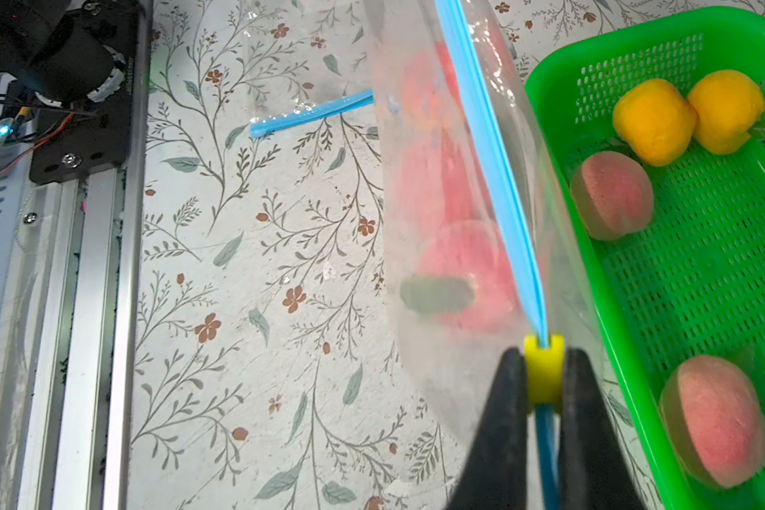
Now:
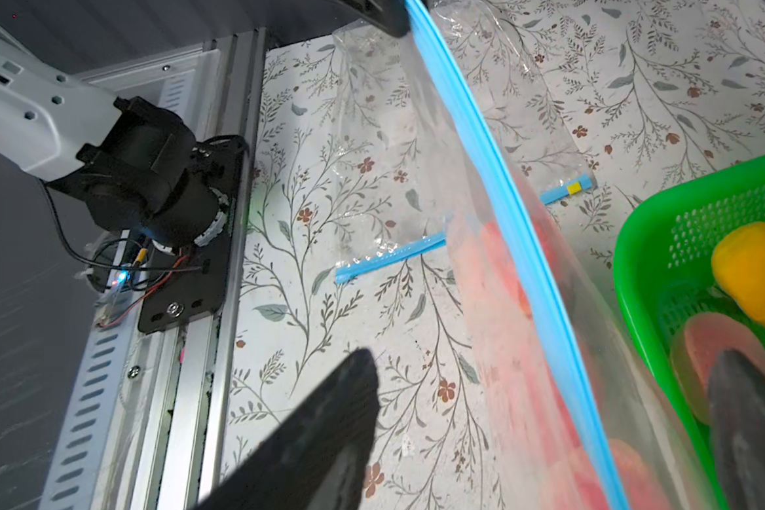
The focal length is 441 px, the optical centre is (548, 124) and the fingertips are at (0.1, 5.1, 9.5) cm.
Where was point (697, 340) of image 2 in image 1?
[593, 168]
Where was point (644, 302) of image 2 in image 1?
[550, 143]
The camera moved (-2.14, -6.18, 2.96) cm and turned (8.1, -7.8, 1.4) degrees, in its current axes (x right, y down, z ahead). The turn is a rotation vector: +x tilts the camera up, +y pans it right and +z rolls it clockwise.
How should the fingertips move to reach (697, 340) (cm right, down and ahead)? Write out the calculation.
Same point in image 1: (593, 168)
Lens distortion: small, but non-square pixels can throw off triangulation
Depth by eye ≈ 32.0 cm
Right of the camera ≈ 10.9 cm
Down from the camera ≈ 14.7 cm
From the fingertips = (right, down, depth) − fingertips = (10.9, 14.7, 32.0) − (0.1, 5.1, 9.5) = (10.8, 9.6, 22.5) cm
Is that point where the fingertips would close? no
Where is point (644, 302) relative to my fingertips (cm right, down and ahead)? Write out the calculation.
Same point in image 1: (550, 143)
Lens distortion: small, but non-square pixels can throw off triangulation
Depth by eye ≈ 31.3 cm
Right of the camera ≈ 6.8 cm
Down from the camera ≈ 11.9 cm
From the fingertips = (right, down, depth) − fingertips = (6.8, 11.9, 31.3) − (0.1, 5.1, 9.5) = (6.7, 6.8, 21.8) cm
Is that point where the fingertips would close? no
